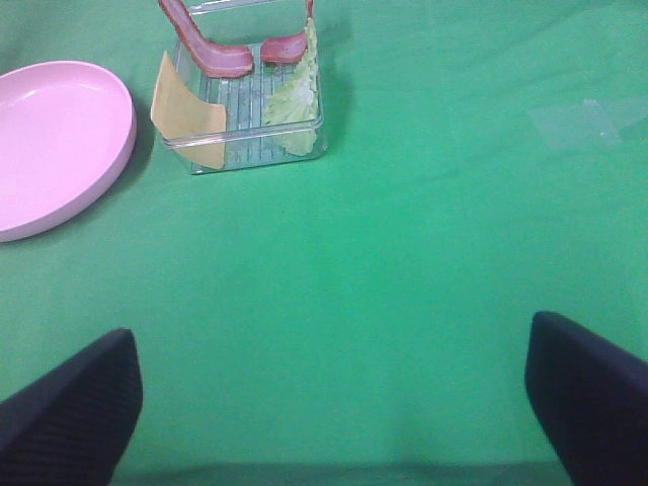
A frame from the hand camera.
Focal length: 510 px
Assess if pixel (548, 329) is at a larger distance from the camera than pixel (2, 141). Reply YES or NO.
NO
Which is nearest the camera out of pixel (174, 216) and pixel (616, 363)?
Pixel (616, 363)
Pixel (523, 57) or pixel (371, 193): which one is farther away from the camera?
Pixel (523, 57)
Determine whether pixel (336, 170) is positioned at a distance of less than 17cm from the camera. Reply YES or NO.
NO
